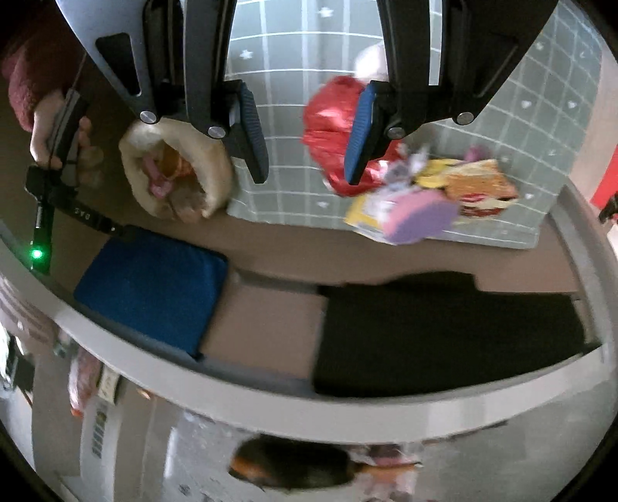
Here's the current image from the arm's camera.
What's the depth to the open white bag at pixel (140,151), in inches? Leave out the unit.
12.8
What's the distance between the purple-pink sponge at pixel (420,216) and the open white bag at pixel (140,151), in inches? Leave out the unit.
18.4
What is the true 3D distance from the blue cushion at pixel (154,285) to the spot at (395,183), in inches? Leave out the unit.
16.5
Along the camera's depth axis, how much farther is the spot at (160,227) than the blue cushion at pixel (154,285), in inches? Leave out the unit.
3.7
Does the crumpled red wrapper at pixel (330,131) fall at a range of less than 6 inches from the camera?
nope
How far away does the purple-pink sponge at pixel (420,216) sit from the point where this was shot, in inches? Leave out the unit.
11.2
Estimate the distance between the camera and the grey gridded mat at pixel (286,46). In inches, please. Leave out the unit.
8.1
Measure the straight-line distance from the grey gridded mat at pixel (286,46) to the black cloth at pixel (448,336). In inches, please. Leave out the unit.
17.4
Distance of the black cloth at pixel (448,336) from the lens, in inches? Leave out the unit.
11.3
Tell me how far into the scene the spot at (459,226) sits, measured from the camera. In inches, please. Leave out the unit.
14.8
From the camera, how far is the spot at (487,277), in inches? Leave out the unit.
14.2
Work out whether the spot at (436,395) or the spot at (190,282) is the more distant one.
spot at (190,282)
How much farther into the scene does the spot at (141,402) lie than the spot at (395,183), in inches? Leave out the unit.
10.5
